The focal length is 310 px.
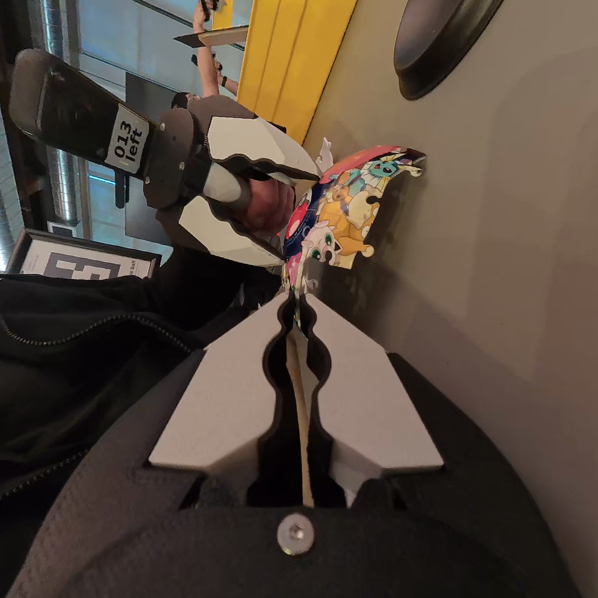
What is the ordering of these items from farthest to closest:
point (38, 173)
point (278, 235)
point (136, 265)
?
point (38, 173), point (136, 265), point (278, 235)

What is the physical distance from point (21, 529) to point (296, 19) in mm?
507

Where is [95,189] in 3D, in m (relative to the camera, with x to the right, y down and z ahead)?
(-2.936, -1.536, 4.527)

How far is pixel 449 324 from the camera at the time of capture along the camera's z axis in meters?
0.120

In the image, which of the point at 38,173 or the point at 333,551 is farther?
the point at 38,173

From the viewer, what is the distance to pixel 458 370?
10.9cm

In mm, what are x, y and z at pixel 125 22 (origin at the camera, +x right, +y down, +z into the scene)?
(-2108, -3304, 3977)

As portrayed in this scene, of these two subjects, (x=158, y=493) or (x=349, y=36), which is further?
(x=349, y=36)

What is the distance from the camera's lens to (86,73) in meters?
4.175

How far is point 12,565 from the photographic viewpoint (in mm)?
167

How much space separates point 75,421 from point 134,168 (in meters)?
0.204

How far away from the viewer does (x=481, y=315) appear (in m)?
0.106

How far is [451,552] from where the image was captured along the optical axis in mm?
45

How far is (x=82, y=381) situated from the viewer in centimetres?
26.6

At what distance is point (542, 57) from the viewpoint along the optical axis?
111mm

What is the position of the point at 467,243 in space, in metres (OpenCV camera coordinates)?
(0.065, -0.021, 0.122)

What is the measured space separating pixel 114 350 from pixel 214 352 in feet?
0.838

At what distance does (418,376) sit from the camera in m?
0.086

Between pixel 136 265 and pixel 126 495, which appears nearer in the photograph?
pixel 126 495

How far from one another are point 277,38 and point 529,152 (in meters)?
0.367

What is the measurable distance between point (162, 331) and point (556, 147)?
1.046 feet

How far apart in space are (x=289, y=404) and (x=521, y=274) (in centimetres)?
23.6

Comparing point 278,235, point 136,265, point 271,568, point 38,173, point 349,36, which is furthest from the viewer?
point 38,173
